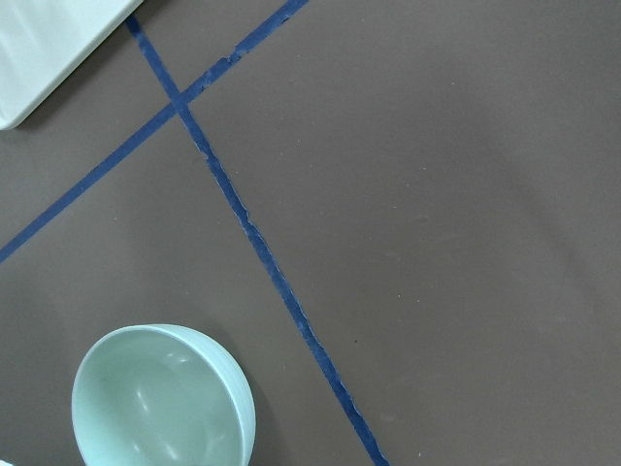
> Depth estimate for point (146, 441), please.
approx. 33.8 centimeters
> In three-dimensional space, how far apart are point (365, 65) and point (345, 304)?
approx. 15.6 centimeters
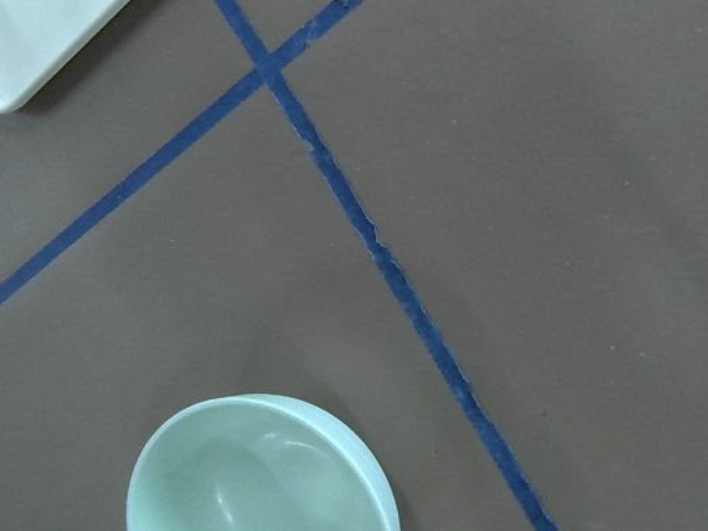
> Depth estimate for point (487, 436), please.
approx. 30.5 centimeters
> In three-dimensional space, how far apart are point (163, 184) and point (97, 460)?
approx. 17.2 centimeters
